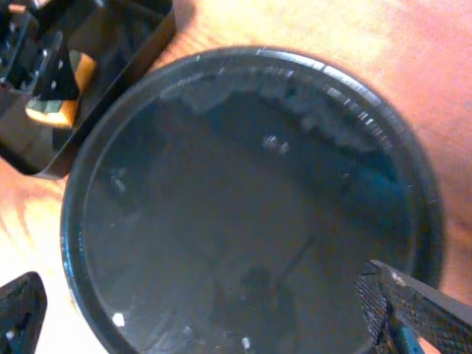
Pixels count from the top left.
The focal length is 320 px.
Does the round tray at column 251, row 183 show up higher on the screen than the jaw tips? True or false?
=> True.
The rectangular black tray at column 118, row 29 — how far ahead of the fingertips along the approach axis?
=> About 16.0in.
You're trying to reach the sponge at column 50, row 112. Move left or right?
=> Left.
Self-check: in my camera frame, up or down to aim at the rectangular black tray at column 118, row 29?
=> Up.
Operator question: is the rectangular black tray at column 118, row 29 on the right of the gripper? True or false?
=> False.
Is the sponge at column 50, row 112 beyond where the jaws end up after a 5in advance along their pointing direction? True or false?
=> True.
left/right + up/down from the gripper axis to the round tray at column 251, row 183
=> 2.3in to the right, 2.9in down.
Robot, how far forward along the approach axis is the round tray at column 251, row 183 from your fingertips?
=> About 8.9in.
